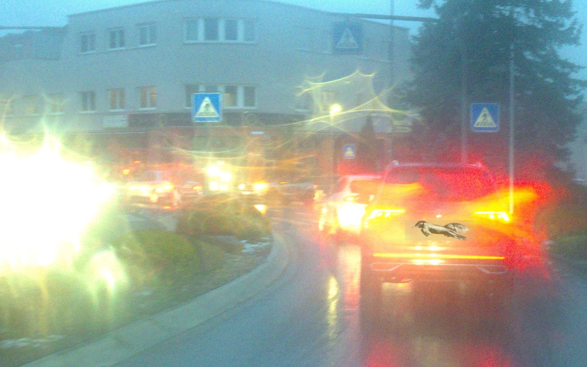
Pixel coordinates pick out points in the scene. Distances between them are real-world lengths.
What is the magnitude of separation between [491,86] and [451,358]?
18759 mm

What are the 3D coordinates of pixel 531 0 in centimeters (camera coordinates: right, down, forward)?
(907, -695, 4326)

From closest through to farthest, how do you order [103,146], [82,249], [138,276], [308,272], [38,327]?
[38,327]
[138,276]
[82,249]
[308,272]
[103,146]

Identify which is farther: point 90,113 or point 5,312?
point 90,113

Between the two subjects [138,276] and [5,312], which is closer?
[5,312]

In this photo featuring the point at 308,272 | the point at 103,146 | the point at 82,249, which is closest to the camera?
the point at 82,249

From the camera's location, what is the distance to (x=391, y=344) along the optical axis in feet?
40.9

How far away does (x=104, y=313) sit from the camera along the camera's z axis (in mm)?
9657

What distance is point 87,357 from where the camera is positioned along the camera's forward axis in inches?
330

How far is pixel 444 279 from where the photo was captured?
40.5ft

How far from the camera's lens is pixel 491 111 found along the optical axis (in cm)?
3025

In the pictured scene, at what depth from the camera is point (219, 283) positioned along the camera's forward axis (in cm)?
1391

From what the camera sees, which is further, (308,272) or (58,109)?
(58,109)

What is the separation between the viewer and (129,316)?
10.3m

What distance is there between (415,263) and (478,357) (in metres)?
1.21

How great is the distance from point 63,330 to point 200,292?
2.83 meters

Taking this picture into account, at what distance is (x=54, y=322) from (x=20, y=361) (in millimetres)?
1072

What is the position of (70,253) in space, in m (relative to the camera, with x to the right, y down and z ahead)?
(-2.28, 0.71, 11.60)

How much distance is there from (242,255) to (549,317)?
6.44m

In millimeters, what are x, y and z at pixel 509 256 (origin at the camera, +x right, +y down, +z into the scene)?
(2346, 787, 12329)

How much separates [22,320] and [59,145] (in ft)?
207

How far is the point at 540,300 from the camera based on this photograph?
12340 mm

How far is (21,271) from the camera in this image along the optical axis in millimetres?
11163
